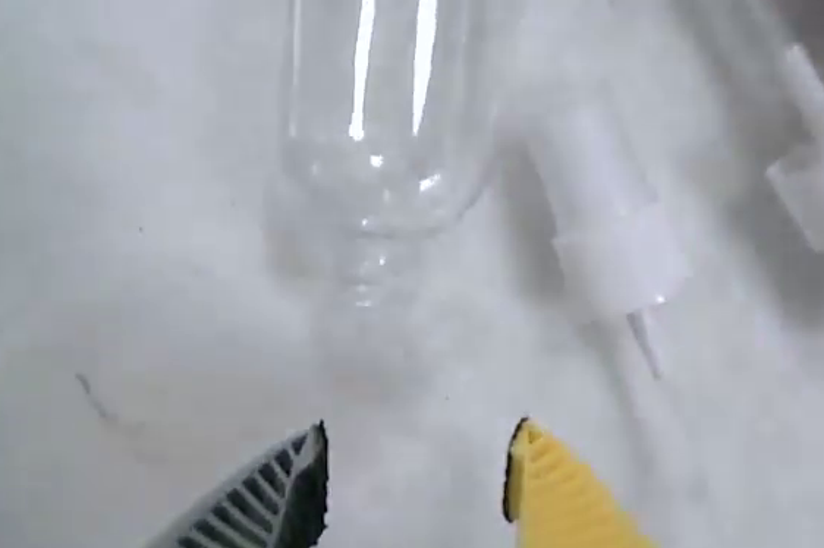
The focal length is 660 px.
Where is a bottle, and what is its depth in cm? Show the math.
Location: (387, 91)
Endpoints: (280, 170), (482, 173)
Size in pixels = √((482 - 280)² + (173 - 170)²) = 202 px
Actual size ≈ 4.4 cm
Distance from the camera = focal length · actual size / size in pixels = 660 · 4.4 / 202 = 14.4 cm
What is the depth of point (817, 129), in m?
0.129
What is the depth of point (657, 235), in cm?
13.8
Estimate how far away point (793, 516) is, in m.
0.153
